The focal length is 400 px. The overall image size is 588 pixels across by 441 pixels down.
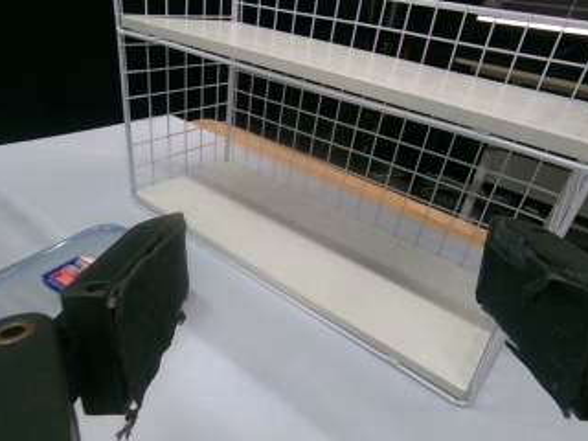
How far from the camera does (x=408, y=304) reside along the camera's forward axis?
1.172 ft

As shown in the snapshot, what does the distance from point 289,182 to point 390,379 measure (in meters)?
0.293

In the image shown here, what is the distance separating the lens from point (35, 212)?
42.6cm

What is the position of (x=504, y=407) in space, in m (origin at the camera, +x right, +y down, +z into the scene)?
(0.156, 0.138, 0.294)

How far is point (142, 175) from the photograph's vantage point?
53.0 centimetres

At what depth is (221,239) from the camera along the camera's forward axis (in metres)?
0.405

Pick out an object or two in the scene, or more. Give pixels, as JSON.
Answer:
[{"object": "box", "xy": [43, 272]}]

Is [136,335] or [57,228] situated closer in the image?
[136,335]

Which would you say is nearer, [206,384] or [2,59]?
[206,384]

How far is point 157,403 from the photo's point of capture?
26.1 centimetres

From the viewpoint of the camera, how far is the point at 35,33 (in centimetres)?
79.9

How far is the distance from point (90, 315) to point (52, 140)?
0.632 meters

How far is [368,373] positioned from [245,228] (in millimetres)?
197

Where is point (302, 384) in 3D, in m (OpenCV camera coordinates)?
(0.006, 0.119, 0.288)

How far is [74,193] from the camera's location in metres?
0.468

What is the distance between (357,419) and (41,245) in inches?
12.82

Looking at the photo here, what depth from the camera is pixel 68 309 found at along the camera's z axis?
6.6 cm

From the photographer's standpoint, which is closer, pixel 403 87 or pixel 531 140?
pixel 531 140
